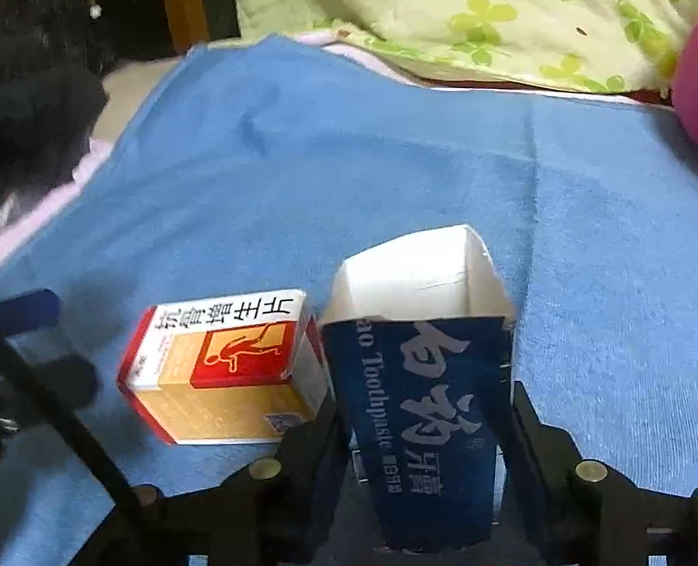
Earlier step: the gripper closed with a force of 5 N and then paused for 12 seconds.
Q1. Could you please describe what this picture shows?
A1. A black gripper is around an open-topped toothpaste carton, with a small medicine box lying beside it on a cloth and a patterned fabric in the background.

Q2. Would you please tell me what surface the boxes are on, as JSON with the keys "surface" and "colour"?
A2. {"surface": "cloth", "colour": "blue"}

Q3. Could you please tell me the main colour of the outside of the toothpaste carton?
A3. It is dark blue.

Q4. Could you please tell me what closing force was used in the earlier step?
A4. 5 N

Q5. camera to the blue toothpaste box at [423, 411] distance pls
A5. 0.092 m

